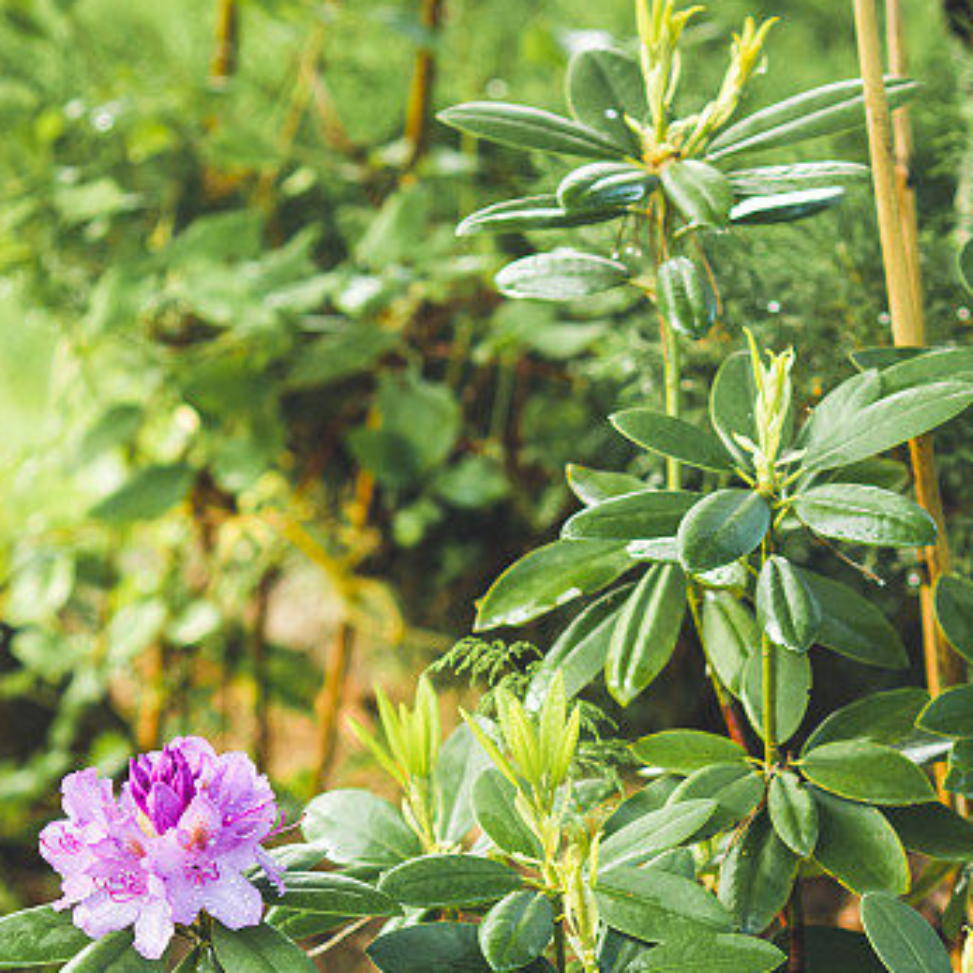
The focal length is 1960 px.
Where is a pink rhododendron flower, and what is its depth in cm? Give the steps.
Pixel: (164, 845)
Endpoints: (63, 875), (279, 808)
Size in pixels = sqrt((279 - 63)^2 + (875 - 808)^2) = 226 px
Physical size: about 10.7 cm
Distance = focal length * physical size / size in pixels = 1960 * 10.7 / 226 = 92.8 cm
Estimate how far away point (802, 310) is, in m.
1.449
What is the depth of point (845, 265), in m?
1.470
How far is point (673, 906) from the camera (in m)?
0.962
